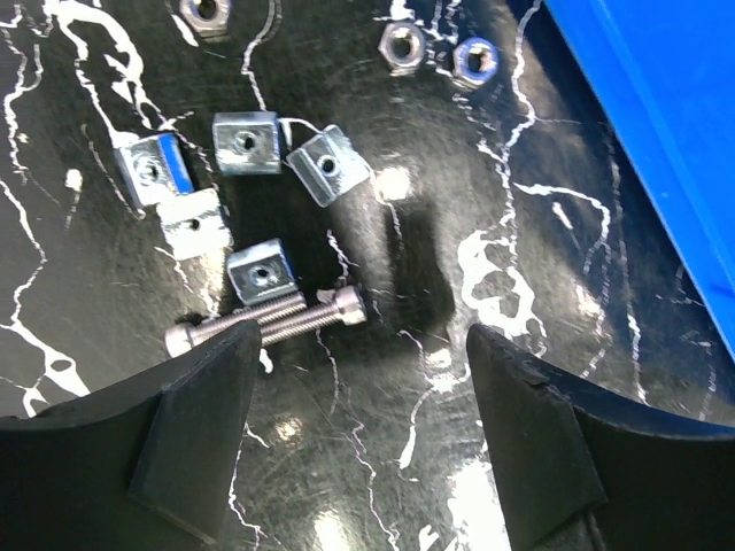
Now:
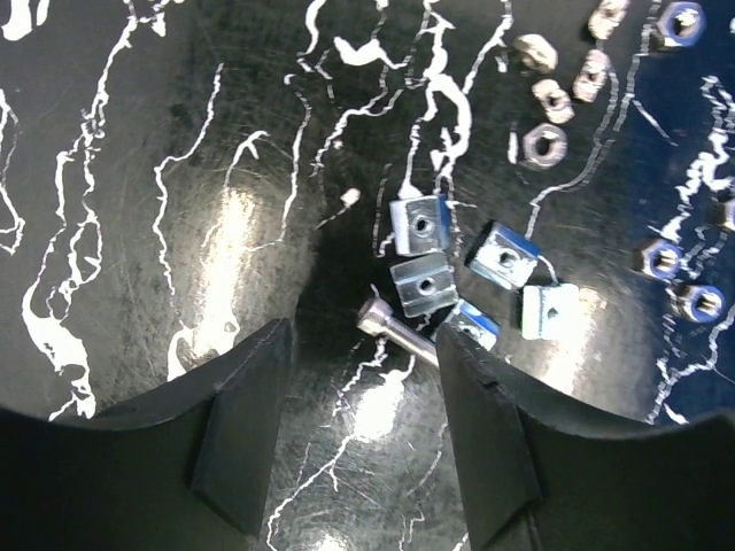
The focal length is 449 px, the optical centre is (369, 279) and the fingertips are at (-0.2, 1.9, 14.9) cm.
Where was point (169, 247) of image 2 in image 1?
out of view
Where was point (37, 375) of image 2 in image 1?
out of view
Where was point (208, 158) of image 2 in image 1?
out of view
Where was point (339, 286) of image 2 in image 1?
[128, 267]
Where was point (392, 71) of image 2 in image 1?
[13, 31]
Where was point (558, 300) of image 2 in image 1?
[327, 149]
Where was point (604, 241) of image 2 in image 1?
[341, 63]
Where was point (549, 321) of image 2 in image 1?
[333, 174]
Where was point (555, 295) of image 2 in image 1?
[320, 147]
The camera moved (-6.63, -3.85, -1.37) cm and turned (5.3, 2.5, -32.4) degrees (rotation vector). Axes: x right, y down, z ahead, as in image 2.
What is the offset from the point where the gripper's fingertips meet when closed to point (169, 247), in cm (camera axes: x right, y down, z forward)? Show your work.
In image 1: out of view, so can't triangulate
Depth by eye ≈ 15.9 cm
Right of the camera = (x − centre x) × depth ÷ focal length = (169 − 369) × 15.9 ÷ 449 = -7.1 cm
Down from the camera = (y − centre y) × depth ÷ focal length = (247 − 279) × 15.9 ÷ 449 = -1.1 cm
Offset = (right, down, depth) − fingertips = (-7.1, -1.1, 15.9) − (-0.2, 1.9, 14.9) = (-6.9, -3.0, 1.0) cm
Would the fingertips close on that exact spot? no
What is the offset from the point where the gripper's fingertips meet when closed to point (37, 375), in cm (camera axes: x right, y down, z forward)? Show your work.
In image 1: out of view, so can't triangulate
Depth by eye ≈ 16.7 cm
Right of the camera ≈ -12.5 cm
Down from the camera ≈ 3.6 cm
Offset = (right, down, depth) − fingertips = (-12.5, 3.6, 16.7) − (-0.2, 1.9, 14.9) = (-12.3, 1.7, 1.8) cm
Would the fingertips close on that exact spot? no
